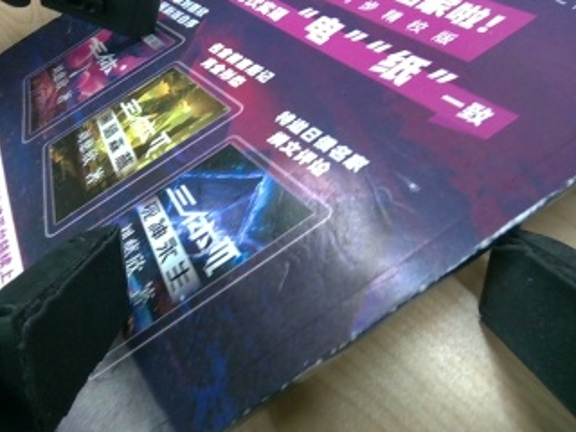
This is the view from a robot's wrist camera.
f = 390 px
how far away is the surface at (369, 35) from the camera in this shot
125 mm
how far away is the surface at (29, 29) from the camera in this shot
234 mm
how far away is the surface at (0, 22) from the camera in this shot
249 mm
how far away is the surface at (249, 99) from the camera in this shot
109 mm
